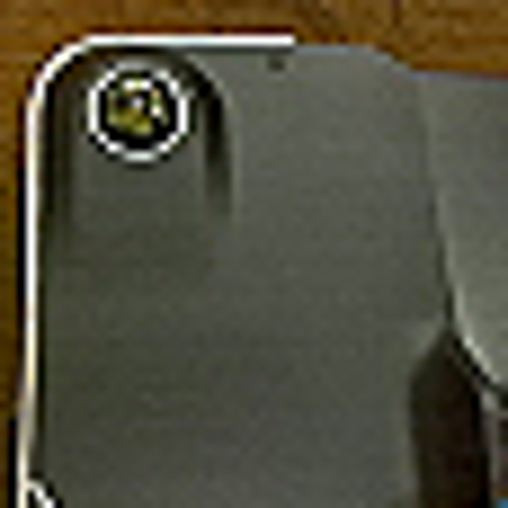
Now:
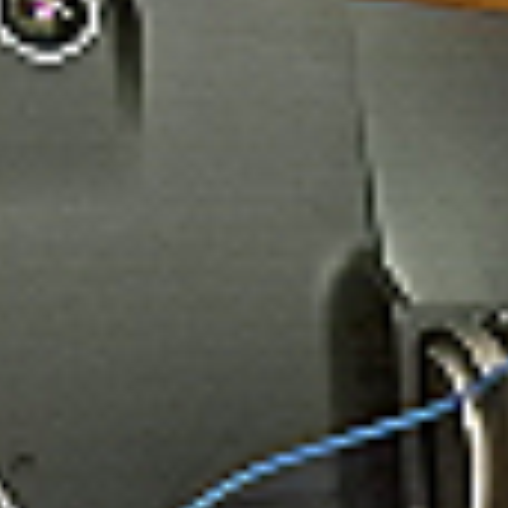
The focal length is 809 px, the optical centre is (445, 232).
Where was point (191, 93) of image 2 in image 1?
[274, 183]
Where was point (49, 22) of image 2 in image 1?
[142, 123]
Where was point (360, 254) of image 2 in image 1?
[441, 335]
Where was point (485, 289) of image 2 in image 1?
out of view
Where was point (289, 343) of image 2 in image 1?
[375, 427]
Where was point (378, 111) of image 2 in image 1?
[447, 186]
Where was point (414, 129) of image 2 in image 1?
[482, 202]
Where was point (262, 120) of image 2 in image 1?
[342, 206]
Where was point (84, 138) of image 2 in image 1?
[177, 232]
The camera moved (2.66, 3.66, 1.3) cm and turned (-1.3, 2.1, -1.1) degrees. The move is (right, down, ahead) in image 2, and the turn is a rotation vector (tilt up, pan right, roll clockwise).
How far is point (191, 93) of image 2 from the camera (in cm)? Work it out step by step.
Match in image 1: (274, 183)
Lens distortion: small
Corrected for the turn = (274, 183) rotated by (1.3, -2.1, 1.1) degrees = (244, 160)
Shift in y = 160 − 93 = 67 px
Pixels from centre = 160 − 232 = -72 px
Depth = (focal length × move down − pixels from centre × move ahead) ÷ shift = (809 × 3.66 − (-72) × 1.3) ÷ 67 = (2960.94 − (-93.6)) ÷ 67 = 3054.54 ÷ 67 = 45.6 cm
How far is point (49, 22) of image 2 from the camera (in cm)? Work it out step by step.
Match in image 1: (142, 123)
Lens distortion: small
Corrected for the turn = (142, 123) rotated by (1.3, -2.1, 1.1) degrees = (109, 96)
Shift in y = 96 − 22 = 74 px
Pixels from centre = 96 − 232 = -136 px
Depth = (focal length × move down − pixels from centre × move ahead) ÷ shift = (809 × 3.66 − (-136) × 1.3) ÷ 74 = (2960.94 − (-176.8)) ÷ 74 = 3137.74 ÷ 74 = 42.4 cm
